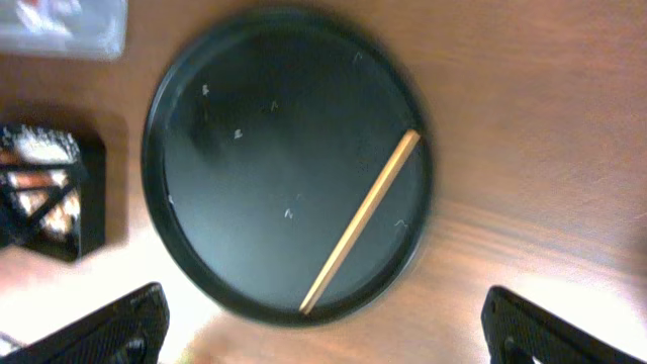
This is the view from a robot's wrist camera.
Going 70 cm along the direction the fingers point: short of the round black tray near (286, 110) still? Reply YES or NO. NO
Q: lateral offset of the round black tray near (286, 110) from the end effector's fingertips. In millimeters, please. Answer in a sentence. The left/right gap between the gripper fingers and the round black tray near (286, 110) measures 41 mm to the left.
